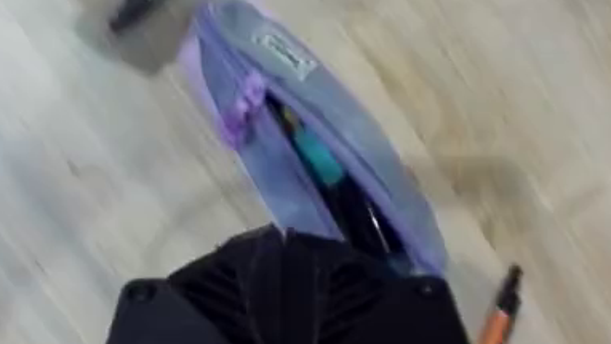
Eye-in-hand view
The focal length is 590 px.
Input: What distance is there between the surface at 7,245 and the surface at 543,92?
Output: 39.3 centimeters.
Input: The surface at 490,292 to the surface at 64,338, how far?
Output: 31.0 centimeters.
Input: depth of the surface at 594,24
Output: 41.4 centimeters.
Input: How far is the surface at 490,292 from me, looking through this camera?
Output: 42.3 centimeters.
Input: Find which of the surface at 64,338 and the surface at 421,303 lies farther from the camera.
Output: The surface at 64,338.
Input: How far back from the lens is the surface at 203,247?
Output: 41.4 centimeters.
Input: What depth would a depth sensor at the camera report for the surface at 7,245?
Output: 40.8 centimeters.
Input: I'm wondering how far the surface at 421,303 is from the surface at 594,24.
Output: 34.1 centimeters.
